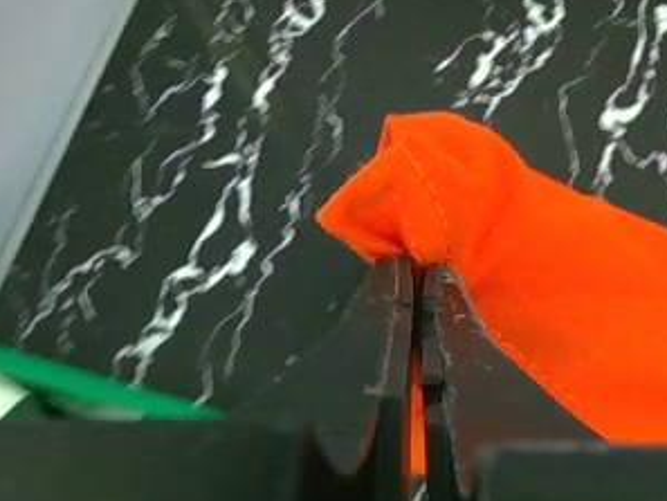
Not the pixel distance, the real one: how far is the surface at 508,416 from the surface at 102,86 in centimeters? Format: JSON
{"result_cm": 54.7}
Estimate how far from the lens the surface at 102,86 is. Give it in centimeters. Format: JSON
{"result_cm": 58.8}
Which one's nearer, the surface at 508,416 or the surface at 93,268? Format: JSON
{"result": "surface at 508,416"}
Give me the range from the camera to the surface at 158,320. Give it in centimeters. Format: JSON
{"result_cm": 53.2}
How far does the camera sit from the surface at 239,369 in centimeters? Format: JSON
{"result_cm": 51.3}
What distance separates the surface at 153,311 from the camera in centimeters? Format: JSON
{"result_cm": 53.5}
